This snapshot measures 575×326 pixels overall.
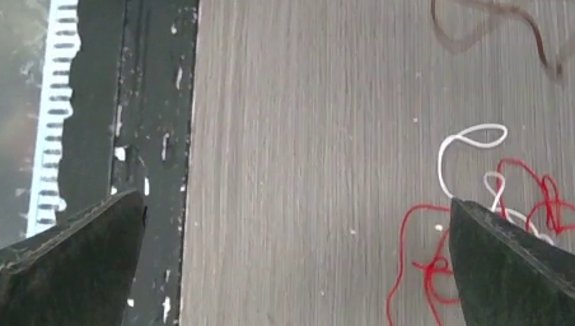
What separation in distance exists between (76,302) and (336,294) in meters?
0.311

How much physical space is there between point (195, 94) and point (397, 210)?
7.10 inches

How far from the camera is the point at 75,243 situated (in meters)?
0.110

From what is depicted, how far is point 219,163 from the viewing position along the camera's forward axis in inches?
16.82

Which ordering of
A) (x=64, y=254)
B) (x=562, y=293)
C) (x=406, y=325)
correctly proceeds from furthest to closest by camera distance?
(x=406, y=325), (x=64, y=254), (x=562, y=293)

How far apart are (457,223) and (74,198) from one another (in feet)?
1.196

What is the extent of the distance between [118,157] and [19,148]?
0.280 ft

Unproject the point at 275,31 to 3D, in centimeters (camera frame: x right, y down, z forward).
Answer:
(-0.9, -10.4, 43.3)

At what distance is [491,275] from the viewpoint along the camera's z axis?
0.115 m

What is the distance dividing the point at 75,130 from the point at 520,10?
1.178 ft

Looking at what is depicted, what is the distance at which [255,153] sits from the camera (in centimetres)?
42.4

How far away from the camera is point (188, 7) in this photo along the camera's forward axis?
1.460 ft

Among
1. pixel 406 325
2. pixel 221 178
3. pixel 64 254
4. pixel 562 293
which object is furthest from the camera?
pixel 221 178

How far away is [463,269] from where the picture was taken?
13.6 cm

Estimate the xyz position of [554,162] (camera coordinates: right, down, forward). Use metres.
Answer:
(0.193, -0.001, 0.391)

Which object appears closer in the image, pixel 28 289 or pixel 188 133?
pixel 28 289

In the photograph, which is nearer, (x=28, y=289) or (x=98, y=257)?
(x=28, y=289)

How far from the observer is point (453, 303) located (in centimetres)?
39.1

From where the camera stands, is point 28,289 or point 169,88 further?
point 169,88

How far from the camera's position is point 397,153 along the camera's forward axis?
408mm

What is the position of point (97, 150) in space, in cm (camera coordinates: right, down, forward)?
(-15.0, -1.0, 44.0)

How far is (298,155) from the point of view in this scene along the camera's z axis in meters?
0.419

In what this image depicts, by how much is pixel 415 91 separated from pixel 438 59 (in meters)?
0.030
